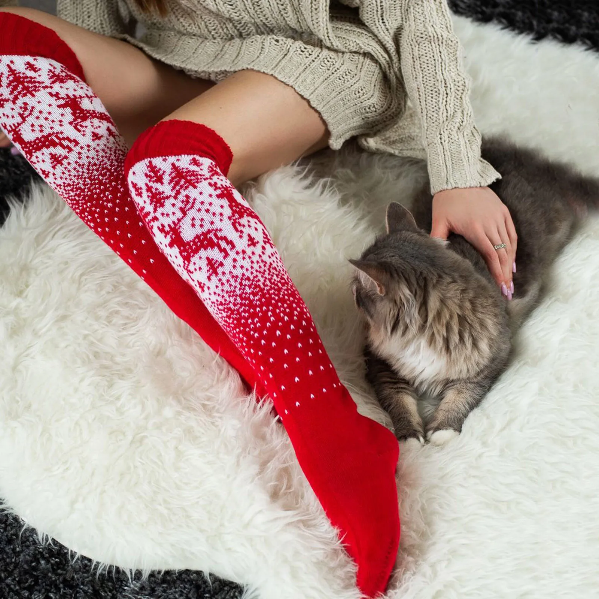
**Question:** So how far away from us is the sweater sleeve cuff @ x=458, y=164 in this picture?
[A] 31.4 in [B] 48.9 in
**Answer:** B

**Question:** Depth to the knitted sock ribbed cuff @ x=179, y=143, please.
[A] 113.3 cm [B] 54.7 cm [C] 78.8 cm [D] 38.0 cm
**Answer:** A

